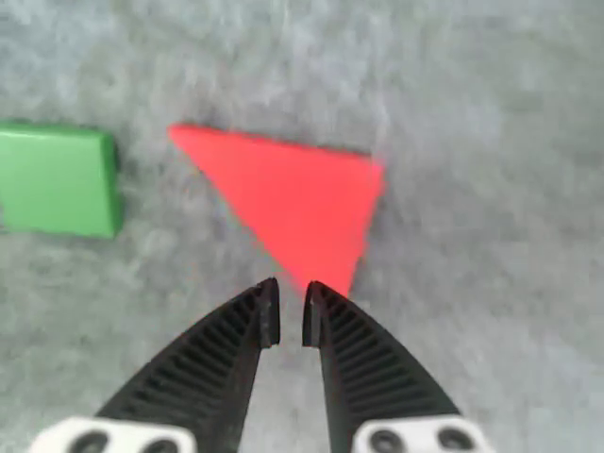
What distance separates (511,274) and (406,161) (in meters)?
0.07

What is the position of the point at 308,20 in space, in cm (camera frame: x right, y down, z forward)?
(-0.1, -6.2, 12.7)

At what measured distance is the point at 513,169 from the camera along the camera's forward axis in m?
0.15

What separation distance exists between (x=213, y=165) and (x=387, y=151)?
5.9 cm

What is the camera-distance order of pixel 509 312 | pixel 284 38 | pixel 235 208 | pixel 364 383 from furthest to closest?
pixel 509 312, pixel 235 208, pixel 284 38, pixel 364 383

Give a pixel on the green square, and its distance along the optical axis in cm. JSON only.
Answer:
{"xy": [58, 179], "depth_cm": 13.7}

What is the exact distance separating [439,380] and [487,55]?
5.41 inches

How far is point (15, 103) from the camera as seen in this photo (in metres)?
0.14

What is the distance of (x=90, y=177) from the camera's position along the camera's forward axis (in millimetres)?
138

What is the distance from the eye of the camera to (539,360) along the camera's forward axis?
190mm

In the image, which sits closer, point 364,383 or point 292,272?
point 364,383

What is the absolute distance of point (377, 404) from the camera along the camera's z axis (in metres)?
0.08

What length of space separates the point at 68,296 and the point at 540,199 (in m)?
0.18

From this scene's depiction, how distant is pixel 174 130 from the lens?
0.458ft

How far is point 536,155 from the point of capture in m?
0.15

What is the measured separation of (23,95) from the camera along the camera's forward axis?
5.30 inches

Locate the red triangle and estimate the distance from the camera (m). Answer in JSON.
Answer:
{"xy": [302, 203], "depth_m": 0.150}

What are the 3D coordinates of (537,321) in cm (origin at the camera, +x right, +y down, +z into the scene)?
(9.6, 4.0, 18.1)

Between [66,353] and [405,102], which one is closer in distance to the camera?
[405,102]
